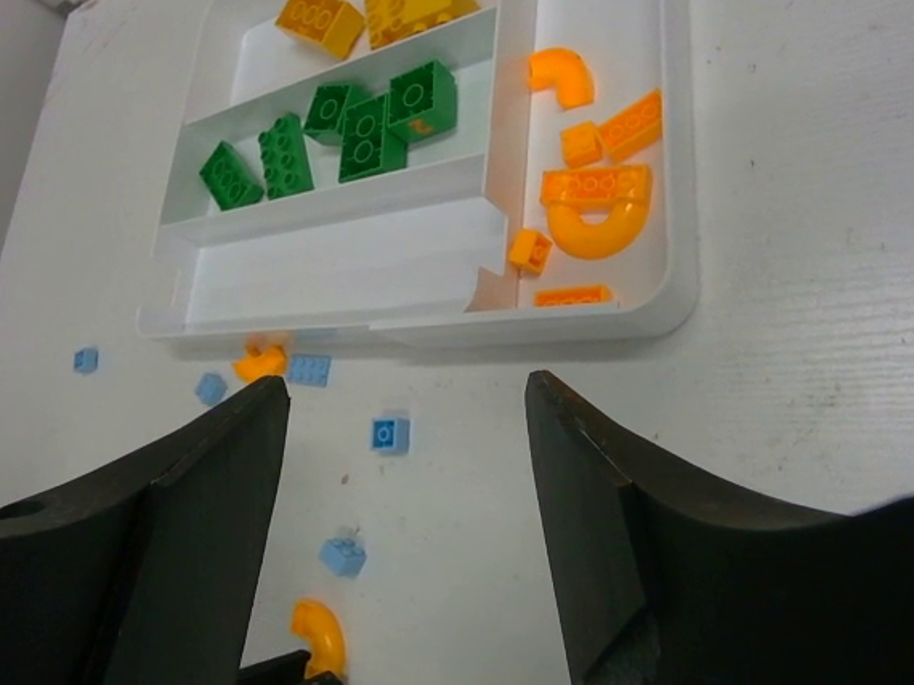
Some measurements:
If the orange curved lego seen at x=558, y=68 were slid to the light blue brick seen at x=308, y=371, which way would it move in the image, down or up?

Down.

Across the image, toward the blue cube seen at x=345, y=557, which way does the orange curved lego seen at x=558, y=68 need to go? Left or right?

Left.

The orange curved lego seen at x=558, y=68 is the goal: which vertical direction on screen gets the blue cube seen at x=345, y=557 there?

Up.

